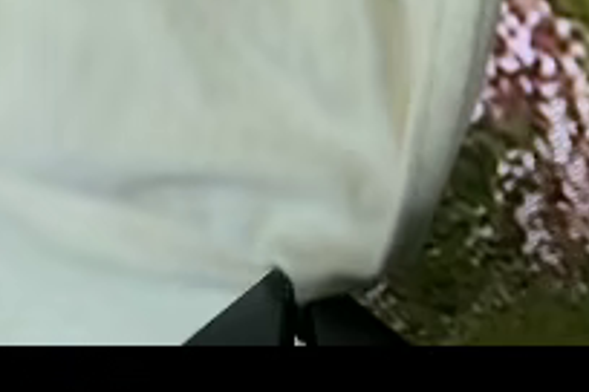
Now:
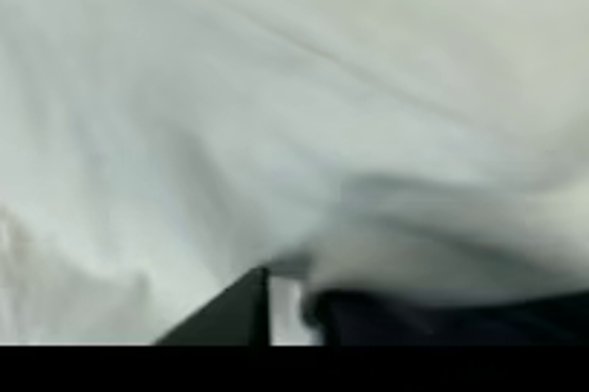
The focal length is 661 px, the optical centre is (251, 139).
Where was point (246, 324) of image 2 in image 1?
on the gripper
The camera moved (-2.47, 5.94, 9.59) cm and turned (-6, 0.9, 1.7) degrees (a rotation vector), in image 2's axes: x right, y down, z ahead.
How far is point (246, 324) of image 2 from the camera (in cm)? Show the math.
In image 1: it moves with the camera, so can't triangulate
Estimated depth ≈ 13.3 cm
